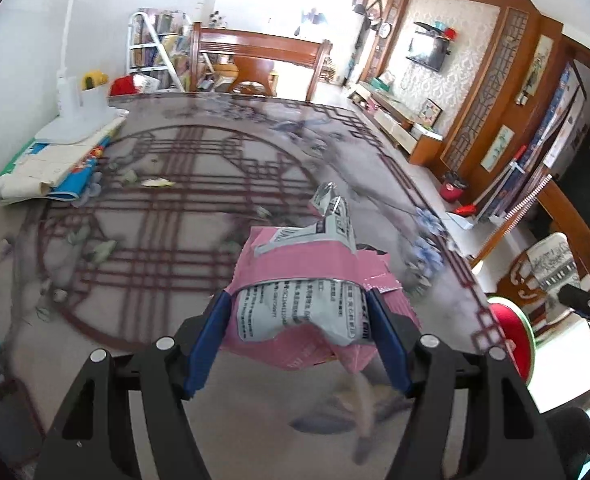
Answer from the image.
[request] Please tell me the depth of point 498,326 as seen from the camera. Use a full sentence.
[reply] The picture puts point 498,326 at a depth of 264mm.
[request] Which sits further from the lens, point 317,444 or point 278,29? Use a full sentence.
[reply] Of the pair point 278,29 and point 317,444, the one farther out is point 278,29.
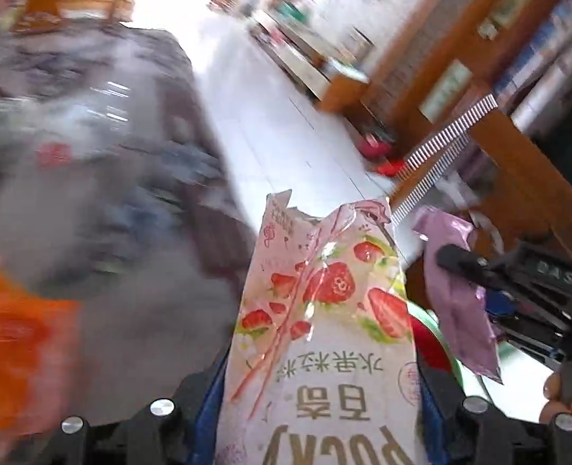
[request] Please tell me the depth of point 222,327 as seen from the camera. Use a full sentence.
[reply] The picture puts point 222,327 at a depth of 218mm.
[request] Which sits further from the lens, point 399,32 or point 570,136? Use a full sentence.
[reply] Of the pair point 570,136 and point 399,32, the one farther out is point 570,136.
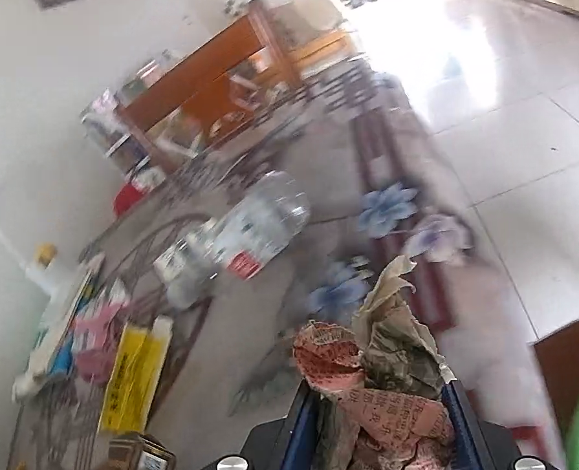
[request] Please tell me the depth of point 556,295 as seen from the camera. Use a full sentence.
[reply] The picture puts point 556,295 at a depth of 882mm.
[request] Which sits further from the lens, point 529,146 or point 374,48? Use a full sentence.
[reply] Of the pair point 374,48 and point 529,146, the one farther out is point 374,48.
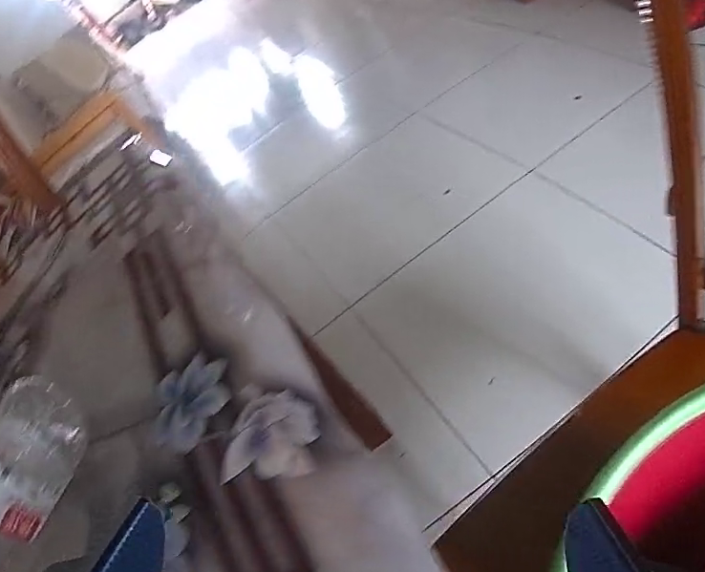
[request] Please tell me the depth of point 94,87 as seen from the camera. Use a full sentence.
[reply] The picture puts point 94,87 at a depth of 2915mm.
[request] Which sits further from the lens, point 128,363 or point 395,386? Use a full sentence.
[reply] Of the pair point 395,386 and point 128,363, the one farther out is point 395,386.
